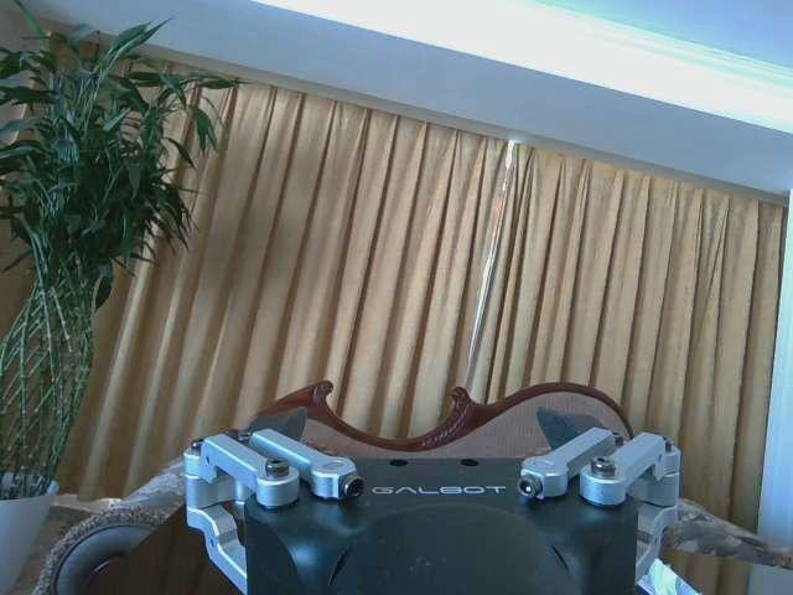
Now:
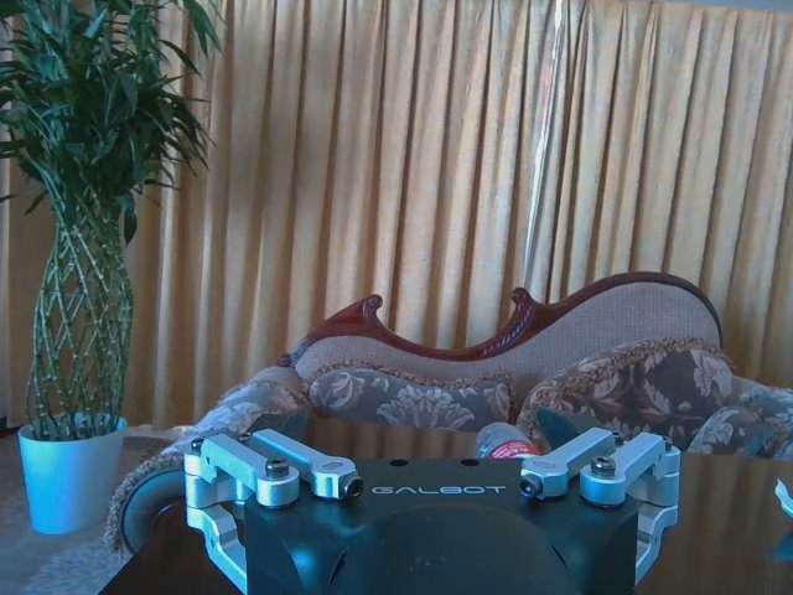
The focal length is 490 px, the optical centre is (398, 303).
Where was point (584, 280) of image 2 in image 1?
[519, 387]
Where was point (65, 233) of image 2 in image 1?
[41, 293]
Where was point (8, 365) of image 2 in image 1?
out of view
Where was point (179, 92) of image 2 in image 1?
[173, 181]
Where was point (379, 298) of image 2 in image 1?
[331, 384]
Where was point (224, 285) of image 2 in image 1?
[182, 357]
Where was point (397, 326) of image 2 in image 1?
[344, 413]
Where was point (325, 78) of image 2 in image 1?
[305, 183]
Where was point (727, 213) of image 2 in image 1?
[645, 339]
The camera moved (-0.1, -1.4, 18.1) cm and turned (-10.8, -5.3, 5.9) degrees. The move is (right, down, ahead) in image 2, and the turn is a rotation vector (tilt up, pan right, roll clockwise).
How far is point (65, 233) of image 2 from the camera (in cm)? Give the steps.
Same point in image 1: (41, 293)
Lens distortion: small
With the camera's turn undone = (41, 293) rotated by (10.8, 5.3, -5.9) degrees = (98, 236)
Disparity in x = 98 - 65 = 33 px
Pixels from centre = 98 - 398 = -300 px
Depth = (focal length * move right - pixels from centre * move ahead) / disparity = (490 * (-0.1) - (-300) * 18.1) / 33 = (-49 - (-5430)) / 33 = 5381 / 33 = 163.1 cm
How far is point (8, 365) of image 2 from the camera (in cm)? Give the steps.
Same point in image 1: out of view, so can't triangulate
Estimated depth ~ 236.2 cm
